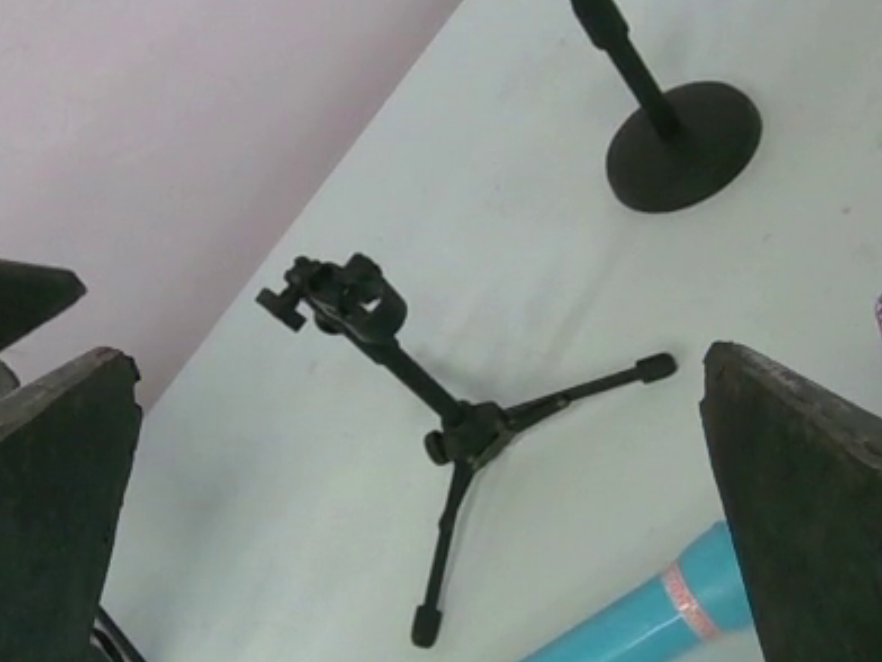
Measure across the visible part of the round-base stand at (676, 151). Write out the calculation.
Physical size ≈ 10.8 cm
Edge pixels: (614, 189), (755, 104)
Size in pixels = √((755 − 614)² + (189 − 104)²) = 165 px
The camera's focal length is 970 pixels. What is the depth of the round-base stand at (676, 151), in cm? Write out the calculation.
Distance from the camera = focal length × physical size ÷ size in pixels = 970 × 10.8 ÷ 165 = 63.5 cm
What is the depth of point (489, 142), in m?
0.821
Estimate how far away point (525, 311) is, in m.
0.667
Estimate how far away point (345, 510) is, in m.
0.650
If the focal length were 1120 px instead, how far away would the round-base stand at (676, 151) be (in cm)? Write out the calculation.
Distance from the camera = focal length × physical size ÷ size in pixels = 1120 × 10.8 ÷ 165 = 73.3 cm
